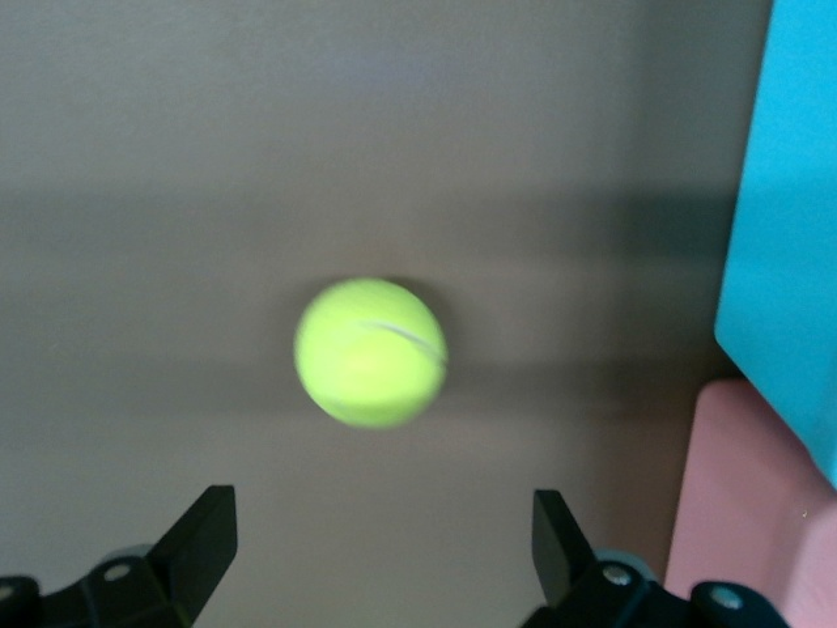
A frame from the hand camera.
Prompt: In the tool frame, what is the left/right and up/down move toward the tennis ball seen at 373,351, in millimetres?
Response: 9mm left and 38mm up

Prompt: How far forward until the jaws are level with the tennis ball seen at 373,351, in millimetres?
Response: 58mm

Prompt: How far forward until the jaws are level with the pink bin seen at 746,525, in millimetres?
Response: 54mm

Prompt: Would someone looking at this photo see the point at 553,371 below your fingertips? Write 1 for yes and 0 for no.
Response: 0

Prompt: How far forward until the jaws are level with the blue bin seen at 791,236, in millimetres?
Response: 36mm

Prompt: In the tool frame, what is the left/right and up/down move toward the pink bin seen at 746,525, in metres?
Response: 0.156m right and 0.040m down

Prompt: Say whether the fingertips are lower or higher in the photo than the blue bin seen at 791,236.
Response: lower

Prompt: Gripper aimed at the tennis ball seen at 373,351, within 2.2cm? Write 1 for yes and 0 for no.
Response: 0

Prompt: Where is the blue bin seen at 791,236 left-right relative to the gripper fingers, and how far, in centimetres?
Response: 15.3cm right

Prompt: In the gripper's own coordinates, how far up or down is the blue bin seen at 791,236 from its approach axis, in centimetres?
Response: 8.6cm up

